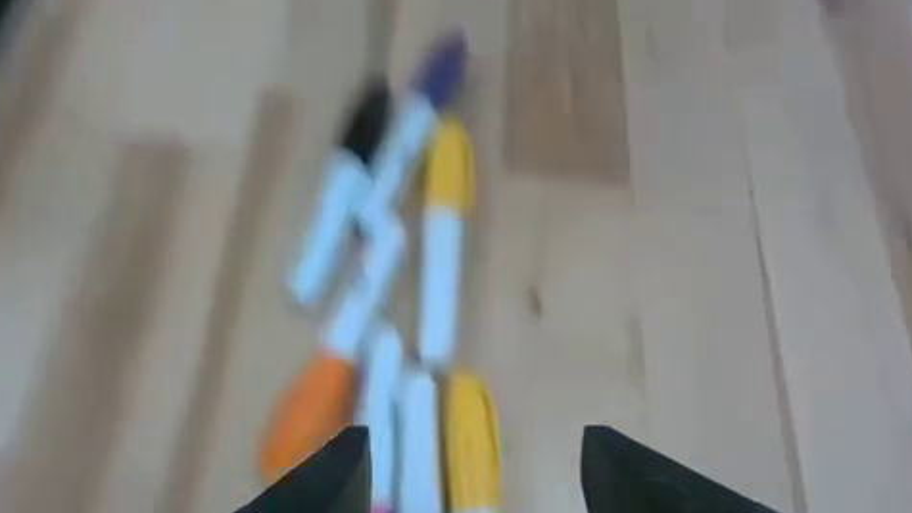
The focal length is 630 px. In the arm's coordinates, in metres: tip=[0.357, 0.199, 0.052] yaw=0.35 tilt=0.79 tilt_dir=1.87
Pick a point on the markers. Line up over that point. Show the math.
Markers: at (417, 452)
Where the gripper would land: (446, 503)
Error right in the picture ≈ -0.007 m
Error up in the picture ≈ 0.012 m
Picture right, in the arm's axes = (cos(yaw), sin(yaw)) = (cos(0.35), sin(0.35)) = (0.939, 0.343)
Picture up, in the arm's axes = (-sin(yaw), cos(yaw)) = (-0.343, 0.939)
Move = error right * picture right + error up * picture up = -0.007 * (0.939, 0.343) + 0.012 * (-0.343, 0.939) = (-0.011, 0.009) m
New position = tip + move = (0.357, 0.199) + (-0.011, 0.009) = (0.346, 0.208) m
Distance to move = sqrt((-0.011)^2 + 0.009^2) = 0.014 m
Already lined up (within 0.02 m)? 0.014 < 0.02, so yes
